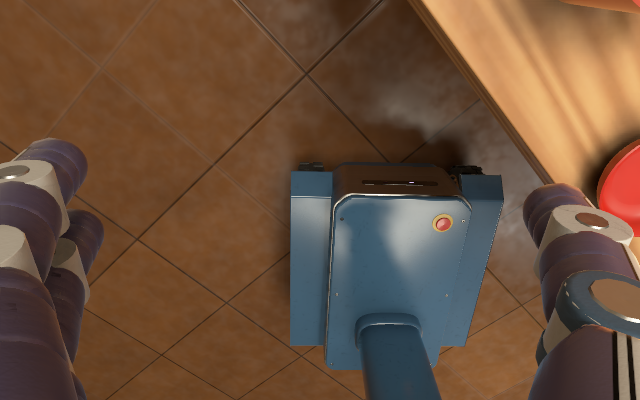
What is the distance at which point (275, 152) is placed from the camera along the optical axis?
1.138 metres

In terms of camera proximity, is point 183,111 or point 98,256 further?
point 98,256

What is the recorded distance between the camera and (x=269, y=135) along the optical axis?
1.114 m

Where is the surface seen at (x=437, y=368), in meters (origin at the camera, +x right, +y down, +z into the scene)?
(0.450, 0.646, 1.576)

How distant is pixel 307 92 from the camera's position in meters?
1.062

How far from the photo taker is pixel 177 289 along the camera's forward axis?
1.359 meters

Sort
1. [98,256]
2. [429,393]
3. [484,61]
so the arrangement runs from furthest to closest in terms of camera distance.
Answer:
[98,256] → [429,393] → [484,61]

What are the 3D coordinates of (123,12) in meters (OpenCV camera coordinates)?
(-0.460, -0.439, 0.962)

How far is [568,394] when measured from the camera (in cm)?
6.1

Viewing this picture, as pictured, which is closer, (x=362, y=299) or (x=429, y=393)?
(x=429, y=393)

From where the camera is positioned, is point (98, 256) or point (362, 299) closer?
point (362, 299)

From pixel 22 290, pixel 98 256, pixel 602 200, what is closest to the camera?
pixel 22 290

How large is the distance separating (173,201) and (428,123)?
757mm

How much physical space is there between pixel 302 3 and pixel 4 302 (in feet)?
3.354

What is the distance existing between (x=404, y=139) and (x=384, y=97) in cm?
13.2

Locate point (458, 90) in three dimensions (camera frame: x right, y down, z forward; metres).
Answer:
(0.360, -0.285, 1.070)

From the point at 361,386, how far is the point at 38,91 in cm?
145.2

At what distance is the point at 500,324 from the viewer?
1474 millimetres

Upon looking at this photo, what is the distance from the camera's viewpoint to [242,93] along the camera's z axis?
1.059 metres

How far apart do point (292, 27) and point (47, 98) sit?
2.142 ft

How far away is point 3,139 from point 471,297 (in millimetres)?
1340

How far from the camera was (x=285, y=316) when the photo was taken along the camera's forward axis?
1.428 meters

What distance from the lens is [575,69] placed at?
32.2 cm
